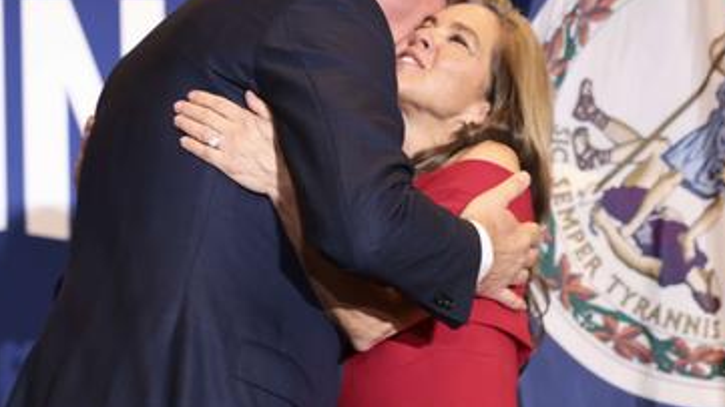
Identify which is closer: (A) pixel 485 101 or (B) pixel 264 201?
(B) pixel 264 201

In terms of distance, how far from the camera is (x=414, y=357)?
2.59 meters

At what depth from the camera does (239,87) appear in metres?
2.15

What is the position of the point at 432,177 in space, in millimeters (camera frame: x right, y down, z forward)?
(113, -42, 2733)

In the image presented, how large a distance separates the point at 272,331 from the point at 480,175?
69cm

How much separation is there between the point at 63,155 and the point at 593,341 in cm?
131

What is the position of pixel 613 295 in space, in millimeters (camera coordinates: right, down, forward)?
(587, 216, 3965)

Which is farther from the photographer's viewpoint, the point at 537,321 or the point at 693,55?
the point at 693,55

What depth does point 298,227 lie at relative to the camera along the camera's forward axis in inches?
83.6

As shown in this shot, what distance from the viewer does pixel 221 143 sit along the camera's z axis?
2064 millimetres

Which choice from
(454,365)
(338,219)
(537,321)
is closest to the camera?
(338,219)

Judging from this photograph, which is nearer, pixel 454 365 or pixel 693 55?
pixel 454 365

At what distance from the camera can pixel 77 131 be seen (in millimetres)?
3996

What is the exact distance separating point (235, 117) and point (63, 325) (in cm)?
34

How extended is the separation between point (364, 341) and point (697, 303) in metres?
1.68

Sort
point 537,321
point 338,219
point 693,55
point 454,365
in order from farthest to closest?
point 693,55
point 537,321
point 454,365
point 338,219

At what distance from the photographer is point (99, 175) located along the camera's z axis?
7.10 ft

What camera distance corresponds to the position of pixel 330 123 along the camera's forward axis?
2.01 metres

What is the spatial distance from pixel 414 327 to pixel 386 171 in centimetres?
62

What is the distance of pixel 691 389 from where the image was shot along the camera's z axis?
3940mm

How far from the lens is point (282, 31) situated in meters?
2.08

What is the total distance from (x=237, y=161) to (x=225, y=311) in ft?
0.60

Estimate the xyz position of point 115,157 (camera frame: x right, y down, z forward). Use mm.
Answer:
(-314, -59, 2159)
